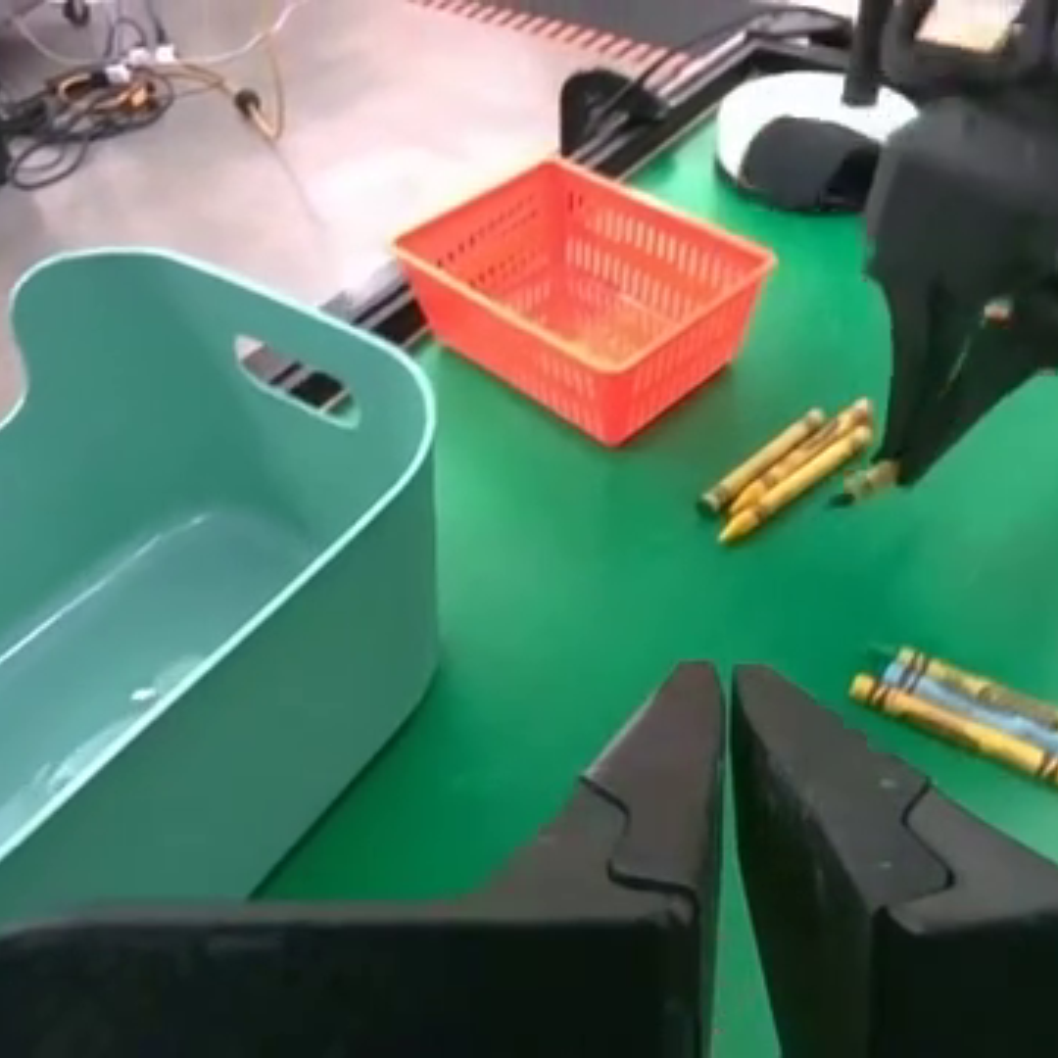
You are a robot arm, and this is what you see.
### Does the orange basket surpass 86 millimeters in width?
yes

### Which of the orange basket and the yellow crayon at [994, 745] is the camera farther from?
the orange basket

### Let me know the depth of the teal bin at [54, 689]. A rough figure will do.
348 millimeters

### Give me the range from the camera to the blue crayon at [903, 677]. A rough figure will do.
343 millimeters

